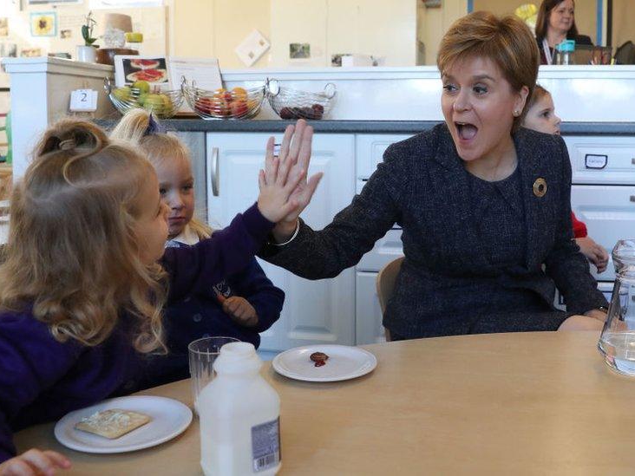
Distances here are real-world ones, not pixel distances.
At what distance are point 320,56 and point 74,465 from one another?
4.95 m

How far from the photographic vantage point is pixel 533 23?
5.74m

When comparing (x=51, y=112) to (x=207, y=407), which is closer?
(x=207, y=407)

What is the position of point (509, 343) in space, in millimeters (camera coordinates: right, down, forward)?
(277, 152, 1103)

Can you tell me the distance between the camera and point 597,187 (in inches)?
99.5

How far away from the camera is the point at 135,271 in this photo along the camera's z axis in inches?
38.0

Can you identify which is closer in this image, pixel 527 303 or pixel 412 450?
pixel 412 450

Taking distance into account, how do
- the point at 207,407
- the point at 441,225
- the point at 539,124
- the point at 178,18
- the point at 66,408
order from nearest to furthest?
1. the point at 207,407
2. the point at 66,408
3. the point at 441,225
4. the point at 539,124
5. the point at 178,18

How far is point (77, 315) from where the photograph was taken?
883 mm

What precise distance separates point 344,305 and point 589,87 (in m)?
1.20

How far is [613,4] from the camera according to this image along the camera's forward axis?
5973mm

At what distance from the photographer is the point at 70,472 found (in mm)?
720

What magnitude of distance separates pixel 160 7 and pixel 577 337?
5923 mm

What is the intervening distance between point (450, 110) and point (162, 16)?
209 inches

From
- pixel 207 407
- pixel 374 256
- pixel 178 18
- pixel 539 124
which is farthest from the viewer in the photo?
pixel 178 18

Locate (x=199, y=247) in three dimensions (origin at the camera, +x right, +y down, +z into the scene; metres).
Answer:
(-0.19, 0.02, 1.26)

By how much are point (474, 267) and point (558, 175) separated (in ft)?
0.92

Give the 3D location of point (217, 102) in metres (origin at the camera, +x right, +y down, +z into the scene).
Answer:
(-0.37, -0.50, 2.80)

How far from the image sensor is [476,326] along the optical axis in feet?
5.00

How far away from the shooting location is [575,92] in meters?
2.81

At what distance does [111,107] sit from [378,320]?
1341mm

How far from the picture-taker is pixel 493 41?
156 cm
